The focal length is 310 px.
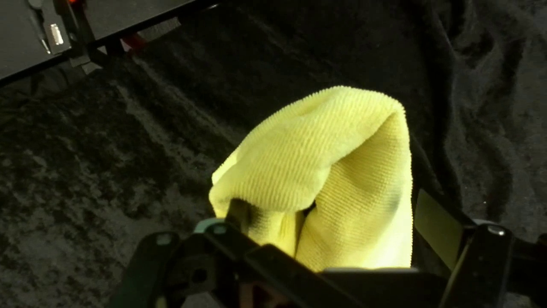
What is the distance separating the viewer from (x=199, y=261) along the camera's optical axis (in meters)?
0.111

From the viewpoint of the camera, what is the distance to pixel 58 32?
0.283m

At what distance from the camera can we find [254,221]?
0.147 metres

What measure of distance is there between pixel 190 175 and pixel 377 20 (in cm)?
17.8

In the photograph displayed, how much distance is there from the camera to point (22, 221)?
24.4cm

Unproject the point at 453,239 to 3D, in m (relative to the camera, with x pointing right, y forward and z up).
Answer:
(0.073, 0.128, -0.034)

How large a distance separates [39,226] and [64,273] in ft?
0.136

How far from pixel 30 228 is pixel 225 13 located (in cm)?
22.4

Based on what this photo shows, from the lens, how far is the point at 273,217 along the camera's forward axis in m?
0.148

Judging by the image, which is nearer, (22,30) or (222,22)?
(222,22)

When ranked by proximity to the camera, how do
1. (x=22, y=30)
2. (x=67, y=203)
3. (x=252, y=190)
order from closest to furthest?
(x=252, y=190) → (x=67, y=203) → (x=22, y=30)

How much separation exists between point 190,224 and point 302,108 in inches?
5.29

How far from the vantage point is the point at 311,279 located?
0.082 m

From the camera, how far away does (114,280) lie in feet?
0.780

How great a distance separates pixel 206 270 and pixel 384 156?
0.312 feet

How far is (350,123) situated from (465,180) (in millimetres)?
133

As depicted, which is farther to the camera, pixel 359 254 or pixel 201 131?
pixel 201 131

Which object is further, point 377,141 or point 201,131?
point 201,131

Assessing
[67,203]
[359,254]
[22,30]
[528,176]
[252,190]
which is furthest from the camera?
[22,30]

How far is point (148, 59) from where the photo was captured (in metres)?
0.241

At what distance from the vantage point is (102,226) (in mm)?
239

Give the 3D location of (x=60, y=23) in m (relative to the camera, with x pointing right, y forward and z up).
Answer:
(-0.194, 0.283, 0.119)

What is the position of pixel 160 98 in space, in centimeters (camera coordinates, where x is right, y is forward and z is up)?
(-8.7, 23.8, 4.3)
